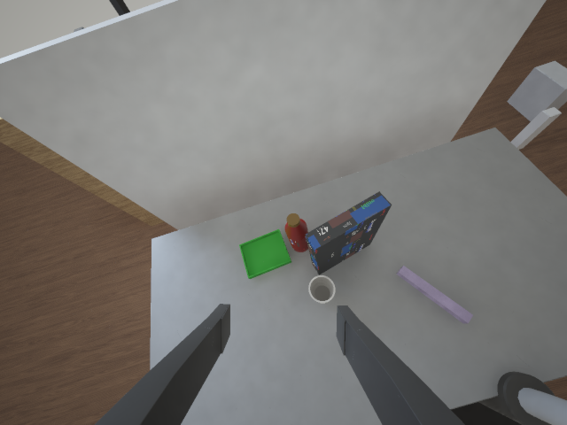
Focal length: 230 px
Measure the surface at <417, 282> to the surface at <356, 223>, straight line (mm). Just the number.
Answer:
280
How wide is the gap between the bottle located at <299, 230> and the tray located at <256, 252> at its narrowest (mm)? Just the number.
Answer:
16
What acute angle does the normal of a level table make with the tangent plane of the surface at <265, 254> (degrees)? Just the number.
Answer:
90
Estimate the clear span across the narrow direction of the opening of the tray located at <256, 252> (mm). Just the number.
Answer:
97
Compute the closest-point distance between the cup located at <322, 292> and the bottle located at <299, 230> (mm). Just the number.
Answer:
92
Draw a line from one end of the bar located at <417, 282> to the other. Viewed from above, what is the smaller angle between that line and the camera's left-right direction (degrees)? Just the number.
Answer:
44
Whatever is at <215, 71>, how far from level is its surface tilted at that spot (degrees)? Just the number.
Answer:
90
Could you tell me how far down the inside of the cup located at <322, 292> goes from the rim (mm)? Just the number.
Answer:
85
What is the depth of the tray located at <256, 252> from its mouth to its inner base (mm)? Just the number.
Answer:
15
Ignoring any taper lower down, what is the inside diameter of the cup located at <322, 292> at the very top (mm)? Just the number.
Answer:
53
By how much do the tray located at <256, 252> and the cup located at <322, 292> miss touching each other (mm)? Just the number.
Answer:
91
